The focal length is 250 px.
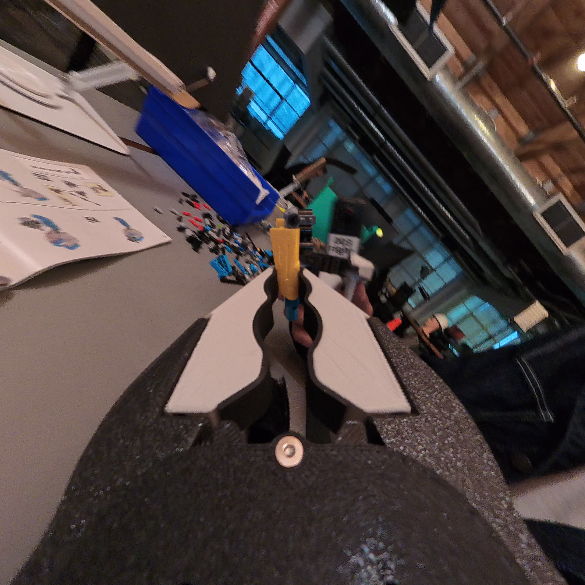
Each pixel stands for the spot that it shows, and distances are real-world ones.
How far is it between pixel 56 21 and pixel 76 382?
477.9cm

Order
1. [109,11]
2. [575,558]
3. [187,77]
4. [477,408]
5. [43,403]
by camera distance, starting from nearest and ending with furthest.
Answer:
1. [43,403]
2. [575,558]
3. [109,11]
4. [477,408]
5. [187,77]

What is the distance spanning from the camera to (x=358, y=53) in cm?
418.1

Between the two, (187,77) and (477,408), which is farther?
(187,77)

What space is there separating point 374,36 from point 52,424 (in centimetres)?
430.6

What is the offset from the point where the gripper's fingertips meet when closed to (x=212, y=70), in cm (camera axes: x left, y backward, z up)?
(12.8, -23.9, 34.1)

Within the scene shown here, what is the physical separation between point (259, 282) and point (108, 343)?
0.136 meters

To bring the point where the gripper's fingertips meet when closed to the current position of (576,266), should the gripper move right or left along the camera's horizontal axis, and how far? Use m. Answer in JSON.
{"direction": "right", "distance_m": 3.602}

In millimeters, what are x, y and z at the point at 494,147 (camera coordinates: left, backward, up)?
(-2385, -2891, 1714)

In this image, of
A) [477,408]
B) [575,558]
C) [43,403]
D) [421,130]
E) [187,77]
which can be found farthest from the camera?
[421,130]

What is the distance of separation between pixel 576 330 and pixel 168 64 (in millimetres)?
645

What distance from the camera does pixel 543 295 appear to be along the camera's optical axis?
14.662ft

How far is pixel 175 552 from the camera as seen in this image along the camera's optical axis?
0.128 feet

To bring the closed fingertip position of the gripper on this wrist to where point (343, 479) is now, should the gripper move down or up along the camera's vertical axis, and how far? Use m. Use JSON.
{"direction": "down", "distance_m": 0.051}

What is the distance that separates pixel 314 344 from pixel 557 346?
1.345ft

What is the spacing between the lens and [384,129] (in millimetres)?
4893

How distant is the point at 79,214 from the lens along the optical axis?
0.230 meters

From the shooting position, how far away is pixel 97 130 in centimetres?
37.2

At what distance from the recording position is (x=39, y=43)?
206.8 cm

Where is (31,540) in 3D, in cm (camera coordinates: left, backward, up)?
(10.6, -10.0, -10.1)

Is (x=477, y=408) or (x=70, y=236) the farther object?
(x=477, y=408)

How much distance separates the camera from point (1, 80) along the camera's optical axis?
0.277m

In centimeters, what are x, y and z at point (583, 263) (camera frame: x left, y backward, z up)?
(-365.0, -308.4, 36.2)

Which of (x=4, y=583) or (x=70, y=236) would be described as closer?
(x=4, y=583)

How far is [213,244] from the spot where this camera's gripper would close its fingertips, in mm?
286

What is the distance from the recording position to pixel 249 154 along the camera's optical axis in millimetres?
3874
